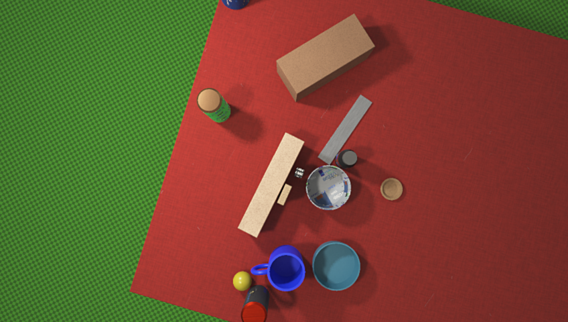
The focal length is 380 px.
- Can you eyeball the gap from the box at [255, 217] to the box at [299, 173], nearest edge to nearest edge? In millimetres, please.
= 11
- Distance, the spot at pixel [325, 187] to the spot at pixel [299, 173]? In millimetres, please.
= 99
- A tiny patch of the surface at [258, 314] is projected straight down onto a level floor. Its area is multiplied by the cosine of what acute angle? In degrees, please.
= 0
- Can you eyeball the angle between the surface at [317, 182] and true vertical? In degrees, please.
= 90
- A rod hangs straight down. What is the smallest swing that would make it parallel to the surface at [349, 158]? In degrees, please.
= 90
